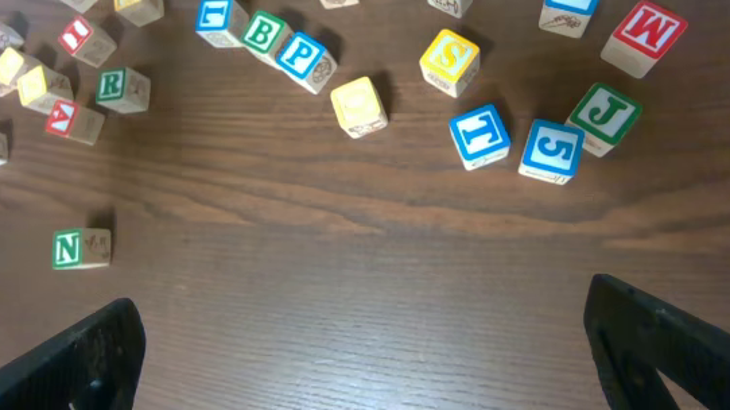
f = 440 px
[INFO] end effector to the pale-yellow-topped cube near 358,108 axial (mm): 219
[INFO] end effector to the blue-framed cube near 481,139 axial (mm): 184
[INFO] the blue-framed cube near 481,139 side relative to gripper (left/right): right
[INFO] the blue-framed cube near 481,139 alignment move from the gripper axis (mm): right by 81, then down by 28
